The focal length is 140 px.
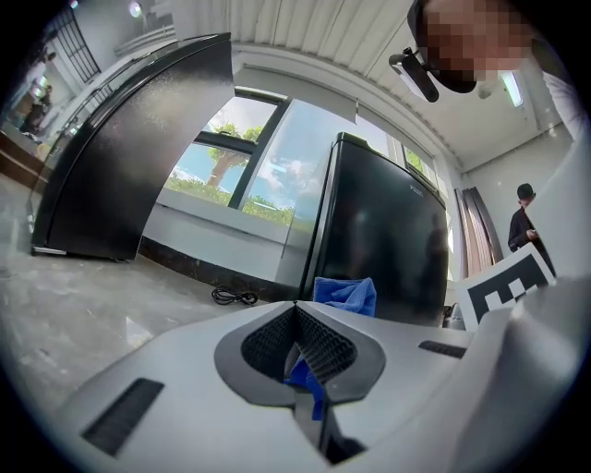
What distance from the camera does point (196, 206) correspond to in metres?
0.630

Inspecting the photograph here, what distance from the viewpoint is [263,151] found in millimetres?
1053

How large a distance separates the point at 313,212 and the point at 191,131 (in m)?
0.727

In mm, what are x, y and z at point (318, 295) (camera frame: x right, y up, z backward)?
(27, -70, -150)

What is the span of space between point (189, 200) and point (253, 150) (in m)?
0.732

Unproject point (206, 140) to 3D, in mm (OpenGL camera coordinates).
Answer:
(-814, 865, -1022)

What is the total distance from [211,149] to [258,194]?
659 millimetres

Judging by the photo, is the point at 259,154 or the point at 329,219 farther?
the point at 259,154

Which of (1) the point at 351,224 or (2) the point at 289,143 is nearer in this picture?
(1) the point at 351,224

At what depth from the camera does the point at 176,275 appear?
52.6 cm

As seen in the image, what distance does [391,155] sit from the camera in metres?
1.552

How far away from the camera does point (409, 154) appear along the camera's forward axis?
165.2 centimetres

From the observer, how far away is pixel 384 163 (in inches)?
9.91

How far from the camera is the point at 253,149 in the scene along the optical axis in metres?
1.071

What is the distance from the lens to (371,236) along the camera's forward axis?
0.215m

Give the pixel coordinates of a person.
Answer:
(526, 217)

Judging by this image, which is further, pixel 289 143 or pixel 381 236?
pixel 289 143

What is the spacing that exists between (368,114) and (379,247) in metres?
2.343
